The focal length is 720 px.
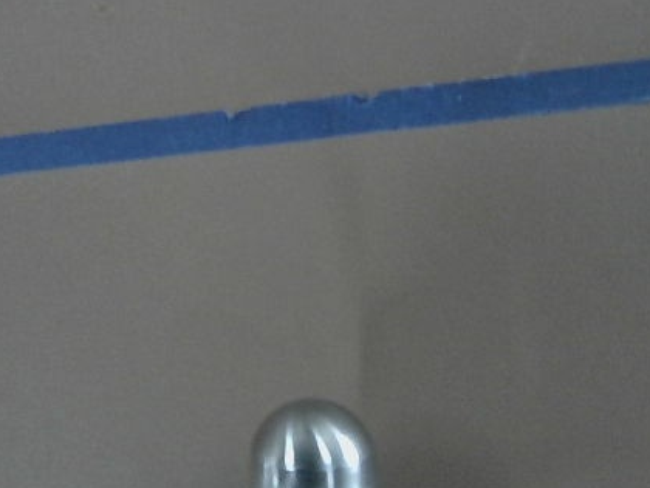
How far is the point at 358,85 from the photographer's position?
0.17m

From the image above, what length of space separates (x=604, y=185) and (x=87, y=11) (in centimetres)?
13.0

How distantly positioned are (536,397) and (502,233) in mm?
39

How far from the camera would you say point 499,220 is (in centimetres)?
17.2

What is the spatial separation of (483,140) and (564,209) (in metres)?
0.02

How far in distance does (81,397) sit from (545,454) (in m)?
0.11

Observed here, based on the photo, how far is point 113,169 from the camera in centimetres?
17.5

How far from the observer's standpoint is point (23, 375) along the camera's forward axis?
18.0 cm

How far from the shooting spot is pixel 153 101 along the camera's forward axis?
0.569 ft

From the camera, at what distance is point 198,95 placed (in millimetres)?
173

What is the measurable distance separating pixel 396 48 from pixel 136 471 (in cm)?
12.2

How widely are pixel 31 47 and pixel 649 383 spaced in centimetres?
16.8

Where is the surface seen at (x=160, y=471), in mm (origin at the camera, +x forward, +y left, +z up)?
(179, 41, -57)

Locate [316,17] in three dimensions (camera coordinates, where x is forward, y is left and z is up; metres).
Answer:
(0.170, 0.002, 0.054)

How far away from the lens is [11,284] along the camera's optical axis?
0.585 feet

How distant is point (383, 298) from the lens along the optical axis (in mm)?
174

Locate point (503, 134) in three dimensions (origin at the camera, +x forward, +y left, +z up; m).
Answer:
(0.170, -0.041, 0.026)

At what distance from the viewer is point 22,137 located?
6.92 inches
